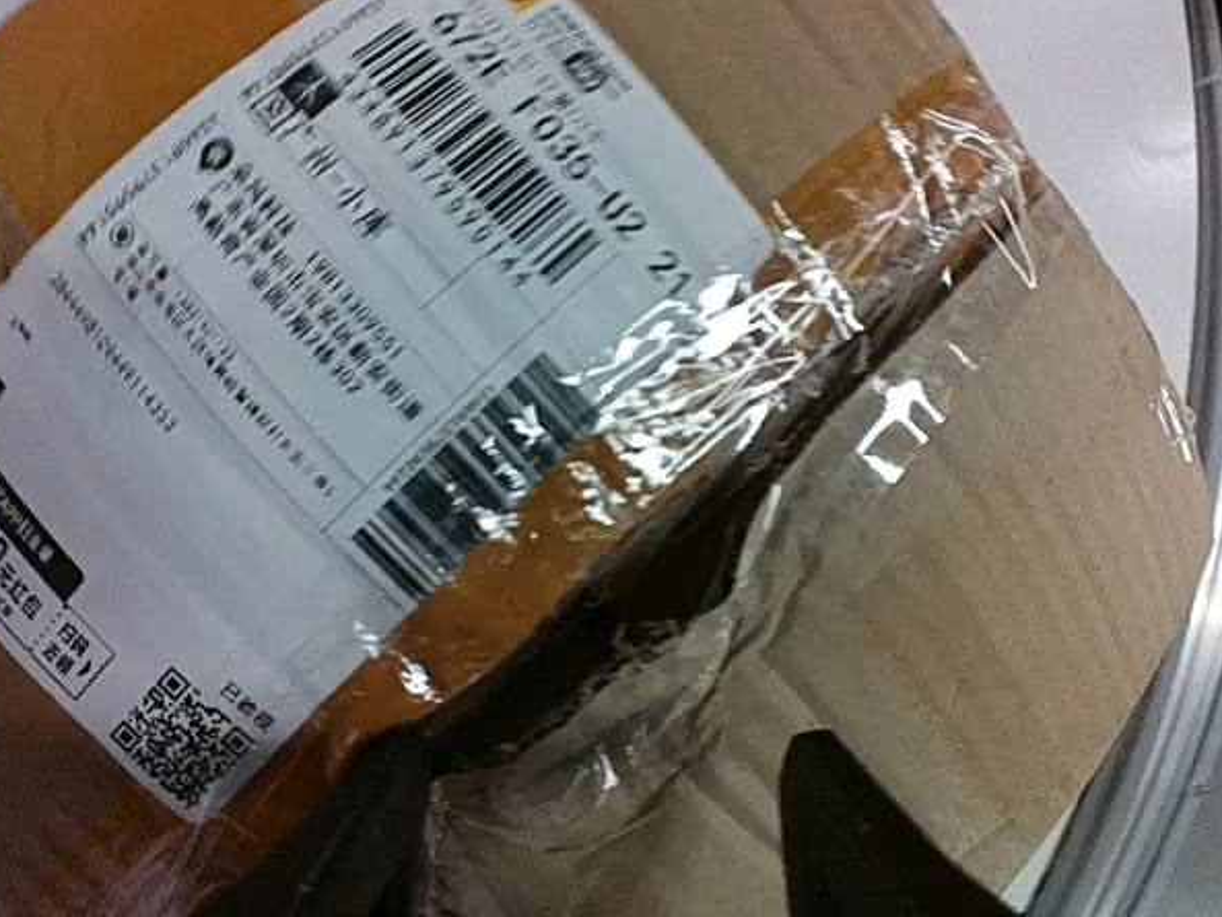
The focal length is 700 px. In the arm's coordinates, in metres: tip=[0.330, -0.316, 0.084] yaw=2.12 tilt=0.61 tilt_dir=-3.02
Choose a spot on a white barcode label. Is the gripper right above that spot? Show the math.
White barcode label: pixel (163, 520)
Where the gripper would land: (608, 769)
Offset right in the image ≈ -0.060 m
Offset up in the image ≈ 0.037 m
Image right, in the arm's axes = (cos(yaw), sin(yaw)) = (cos(2.12), sin(2.12)) = (-0.522, 0.853)
Image up, in the arm's axes = (-sin(yaw), cos(yaw)) = (-0.853, -0.522)
Move = offset right · image right + offset up · image up = -0.060 · (-0.522, 0.853) + 0.037 · (-0.853, -0.522) = (0.000, -0.070) m
New position = tip + move = (0.330, -0.316) + (0.000, -0.070) = (0.330, -0.386) m
Distance to move = √(0.000² + (-0.070)²) = 0.070 m
Lined up (within 0.02 m)? 0.070 ≥ 0.02, so no
